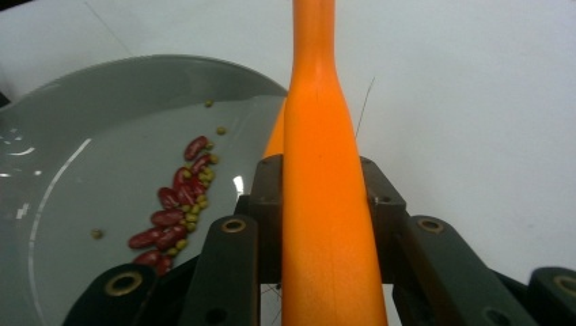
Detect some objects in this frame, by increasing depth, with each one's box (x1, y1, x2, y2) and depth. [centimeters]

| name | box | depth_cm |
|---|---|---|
| red kidney bean | [133, 250, 162, 266] | 14.2 |
| red kidney bean | [155, 224, 187, 251] | 14.7 |
| red kidney bean | [128, 227, 164, 249] | 14.8 |
| red kidney bean | [151, 208, 185, 227] | 15.3 |
| red kidney bean | [158, 187, 179, 209] | 16.0 |
| red kidney bean | [178, 183, 196, 206] | 16.0 |
| red kidney bean | [187, 175, 206, 197] | 16.6 |
| red kidney bean | [173, 167, 192, 192] | 16.8 |
| red kidney bean | [190, 153, 212, 175] | 17.4 |
| red kidney bean | [183, 136, 208, 160] | 18.1 |
| gray plate | [0, 56, 285, 326] | 18.6 |

